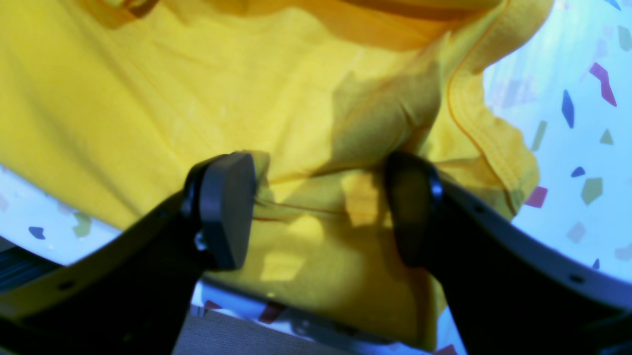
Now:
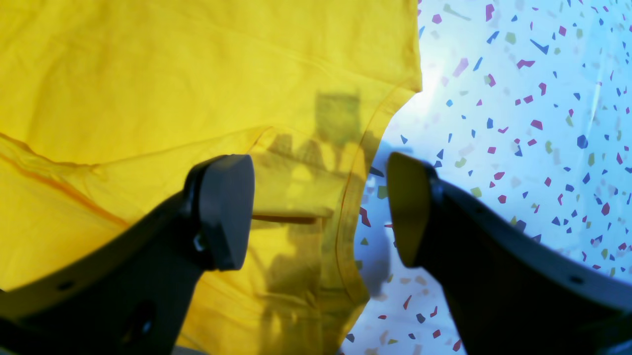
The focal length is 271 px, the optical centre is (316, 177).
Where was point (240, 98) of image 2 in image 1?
out of view
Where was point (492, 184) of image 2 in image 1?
out of view
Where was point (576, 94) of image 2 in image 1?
out of view
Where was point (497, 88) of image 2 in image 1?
out of view
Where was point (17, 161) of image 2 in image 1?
out of view
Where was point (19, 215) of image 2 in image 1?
out of view
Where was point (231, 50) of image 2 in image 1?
out of view
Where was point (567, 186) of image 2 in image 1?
out of view
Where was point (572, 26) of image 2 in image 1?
out of view
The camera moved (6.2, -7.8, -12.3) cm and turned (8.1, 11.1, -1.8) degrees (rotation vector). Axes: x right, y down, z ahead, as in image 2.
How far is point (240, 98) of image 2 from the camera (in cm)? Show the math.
In image 1: out of view, so can't triangulate
Depth ≈ 21.9 cm
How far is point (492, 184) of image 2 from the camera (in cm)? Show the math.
In image 1: out of view, so can't triangulate
Depth ≈ 26.4 cm
